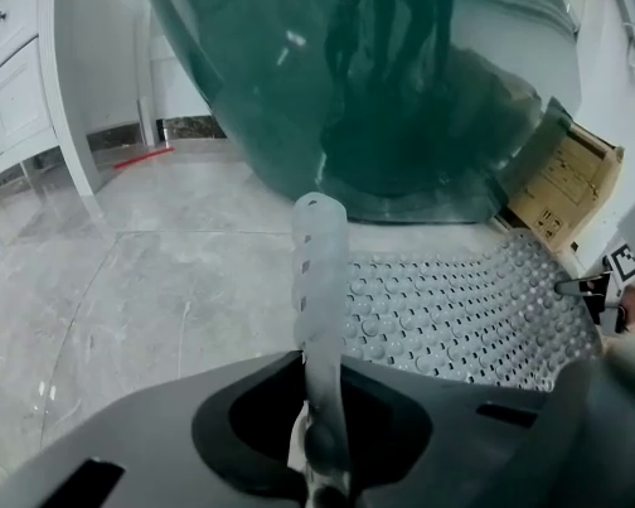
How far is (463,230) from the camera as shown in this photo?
482 millimetres

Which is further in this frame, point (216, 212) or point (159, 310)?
point (216, 212)

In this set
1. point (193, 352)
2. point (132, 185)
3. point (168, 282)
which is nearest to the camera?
point (193, 352)

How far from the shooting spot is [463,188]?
0.348 m

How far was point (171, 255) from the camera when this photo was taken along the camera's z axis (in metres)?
0.228

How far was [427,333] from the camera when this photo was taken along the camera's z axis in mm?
219

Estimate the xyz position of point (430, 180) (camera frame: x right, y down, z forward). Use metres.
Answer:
(0.203, -0.131, 0.309)

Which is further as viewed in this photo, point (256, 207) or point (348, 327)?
point (256, 207)

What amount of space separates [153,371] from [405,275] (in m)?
0.344

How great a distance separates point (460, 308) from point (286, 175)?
363 millimetres

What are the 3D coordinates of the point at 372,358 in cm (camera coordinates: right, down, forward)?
(6.0, 11.1, 18.6)

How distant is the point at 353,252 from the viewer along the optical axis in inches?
11.81

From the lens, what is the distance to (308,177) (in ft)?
1.000

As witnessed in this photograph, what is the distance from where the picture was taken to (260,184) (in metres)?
0.406

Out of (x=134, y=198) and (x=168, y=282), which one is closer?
(x=168, y=282)

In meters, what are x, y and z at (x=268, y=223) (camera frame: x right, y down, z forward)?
(-0.082, -0.052, 0.315)

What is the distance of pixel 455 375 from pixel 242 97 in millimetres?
458

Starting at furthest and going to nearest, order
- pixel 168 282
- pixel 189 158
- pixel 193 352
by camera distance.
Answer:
pixel 189 158 → pixel 168 282 → pixel 193 352

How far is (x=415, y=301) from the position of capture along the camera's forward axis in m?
0.252

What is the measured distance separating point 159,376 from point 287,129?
0.335 meters

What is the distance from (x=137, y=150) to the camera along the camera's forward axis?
1.649 feet

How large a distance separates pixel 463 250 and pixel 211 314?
0.513 meters

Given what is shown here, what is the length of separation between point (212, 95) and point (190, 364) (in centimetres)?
36.7
